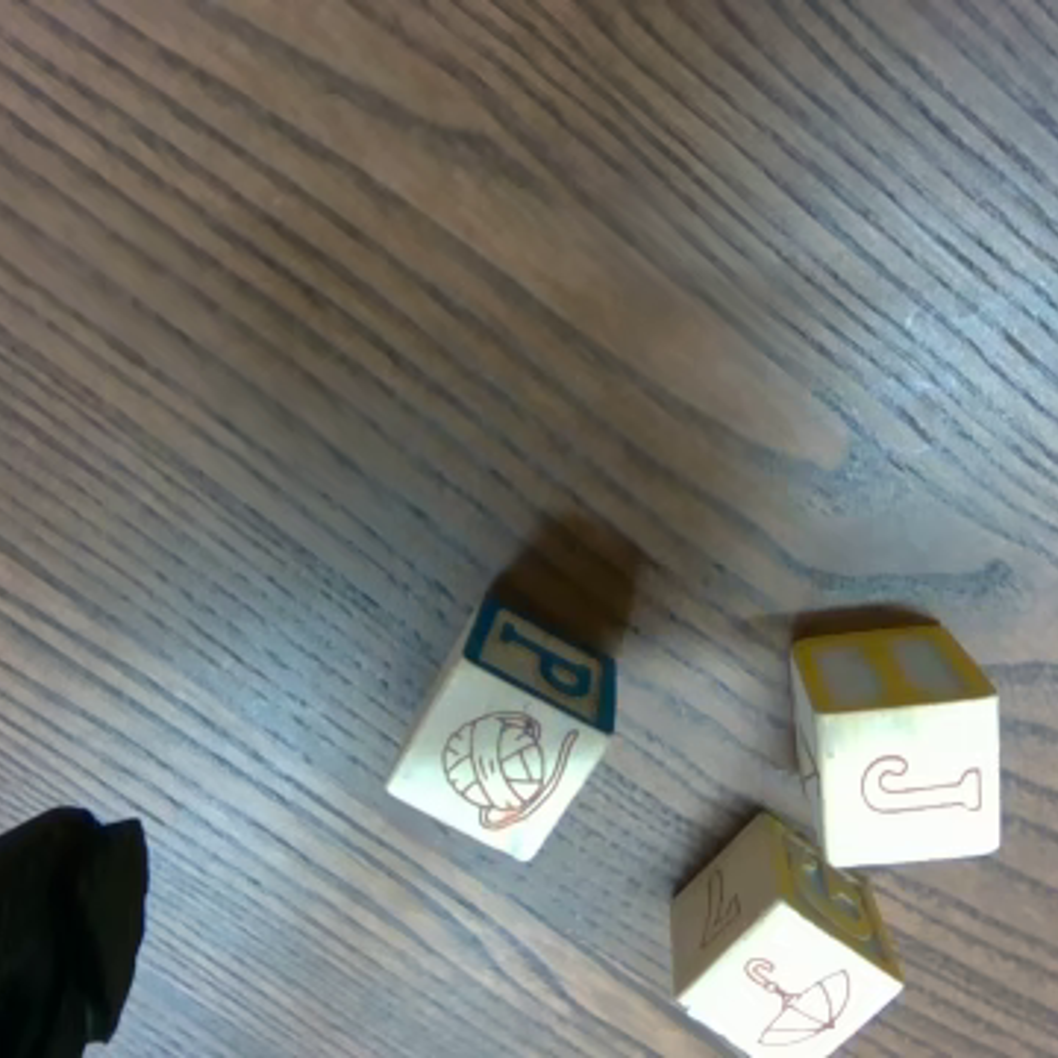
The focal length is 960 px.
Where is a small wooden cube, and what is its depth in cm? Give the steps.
Pixel: (506, 739)
Opposite edges: (462, 831), (559, 636)
Apparent size = sqrt((559 - 462)^2 + (831 - 636)^2) = 218 px
True size ≈ 3.9 cm
Depth = focal length * true size / apparent size = 960 * 3.9 / 218 = 17.2 cm
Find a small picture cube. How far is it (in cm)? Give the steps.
Pixel: (891, 692)
Opposite edges: (889, 629), (908, 863)
Apparent size = sqrt((908 - 889)^2 + (863 - 629)^2) = 235 px
True size ≈ 4.2 cm
Depth = focal length * true size / apparent size = 960 * 4.2 / 235 = 17.2 cm
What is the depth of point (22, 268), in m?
0.174
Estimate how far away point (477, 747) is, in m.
0.163
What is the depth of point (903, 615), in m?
0.183
